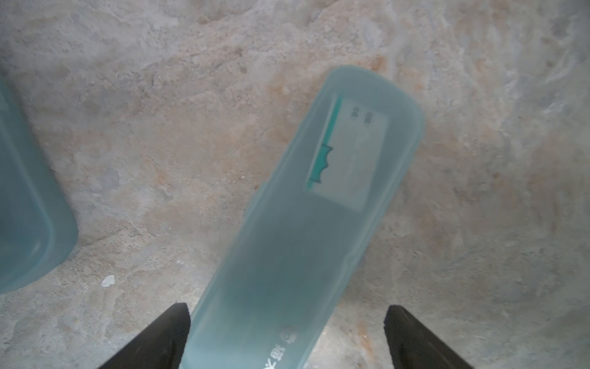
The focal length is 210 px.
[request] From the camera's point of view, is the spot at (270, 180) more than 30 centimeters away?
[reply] no
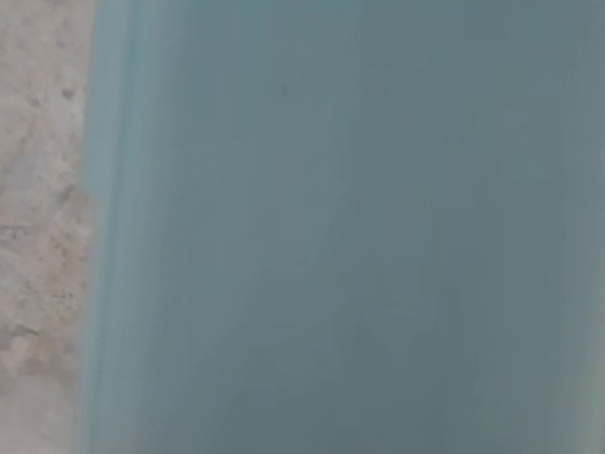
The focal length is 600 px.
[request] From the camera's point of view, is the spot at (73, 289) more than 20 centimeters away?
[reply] no
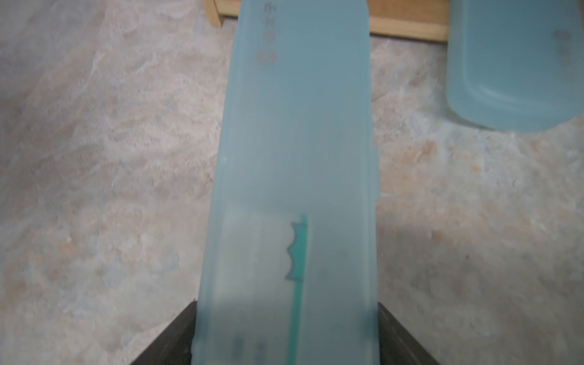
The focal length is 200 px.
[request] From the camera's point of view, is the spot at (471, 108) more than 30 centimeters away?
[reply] no
